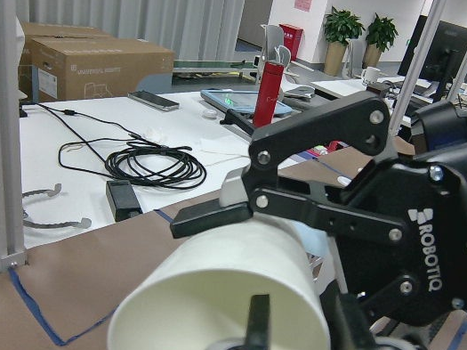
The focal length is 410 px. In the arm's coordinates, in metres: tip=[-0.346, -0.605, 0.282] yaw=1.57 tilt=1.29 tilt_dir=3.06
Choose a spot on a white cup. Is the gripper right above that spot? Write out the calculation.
White cup: at (190, 306)
Where the gripper would land: below the picture
Gap right in the picture ≈ -0.047 m
Gap up in the picture ≈ 0.013 m
Picture right, in the arm's axes = (cos(yaw), sin(yaw)) = (cos(1.57), sin(1.57)) = (0.001, 1.000)
Picture up, in the arm's axes = (-sin(yaw), cos(yaw)) = (-1.000, 0.001)
Move = gap right × picture right + gap up × picture up = -0.047 × (0.001, 1.000) + 0.013 × (-1.000, 0.001) = (-0.013, -0.047) m
Target = tip + move = (-0.346, -0.605) + (-0.013, -0.047) = (-0.359, -0.652) m
Length of the move = √((-0.013)² + (-0.047)²) = 0.049 m
Lined up (within 0.02 m)? 0.049 ≥ 0.02, so no
